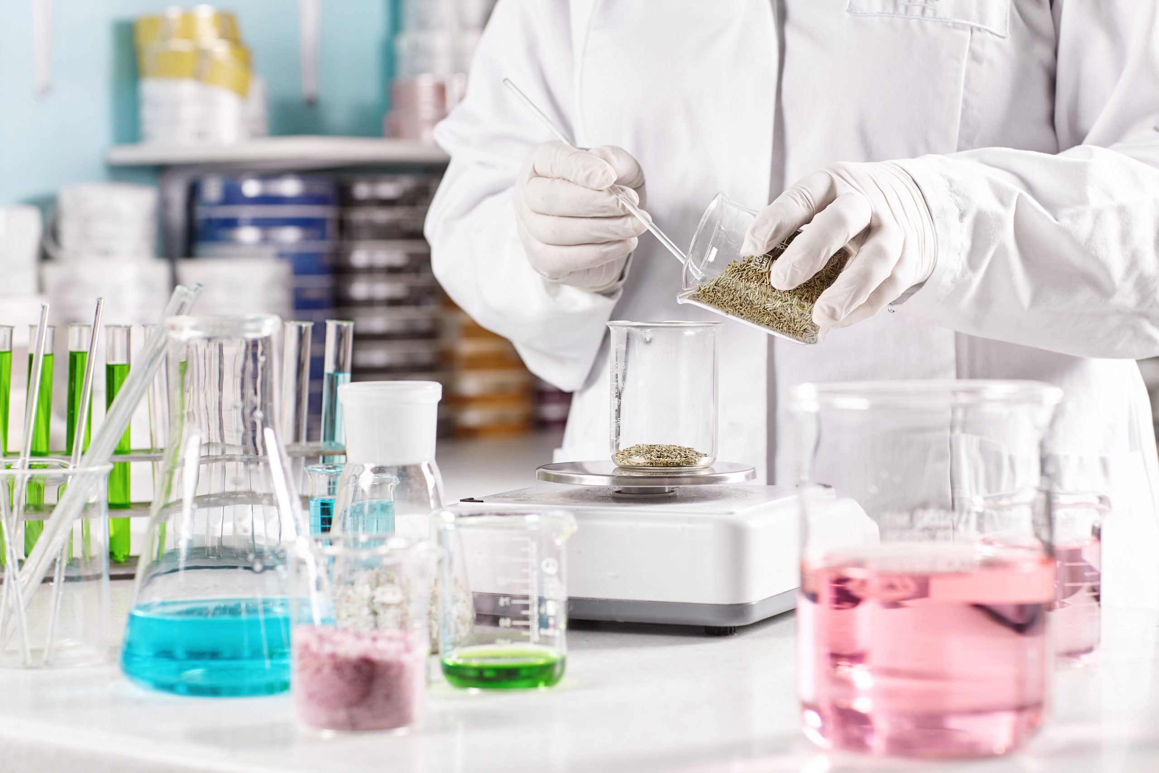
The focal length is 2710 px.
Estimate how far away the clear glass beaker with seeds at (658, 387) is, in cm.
147.8
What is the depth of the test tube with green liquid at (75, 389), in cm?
153.6
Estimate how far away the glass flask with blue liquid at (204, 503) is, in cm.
126.7
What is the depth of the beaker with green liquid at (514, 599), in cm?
127.3
